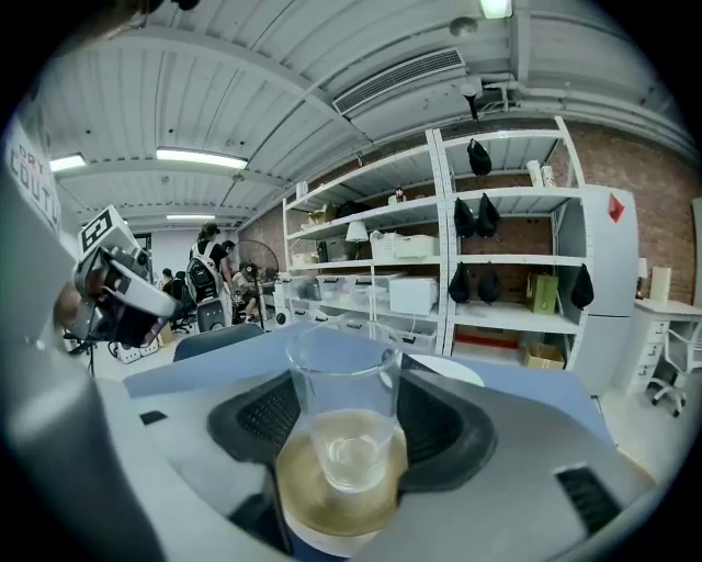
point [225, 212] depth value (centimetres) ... 360
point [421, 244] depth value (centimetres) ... 106
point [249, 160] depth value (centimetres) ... 205
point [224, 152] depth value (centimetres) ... 166
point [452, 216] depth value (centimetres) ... 95
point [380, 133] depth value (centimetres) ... 151
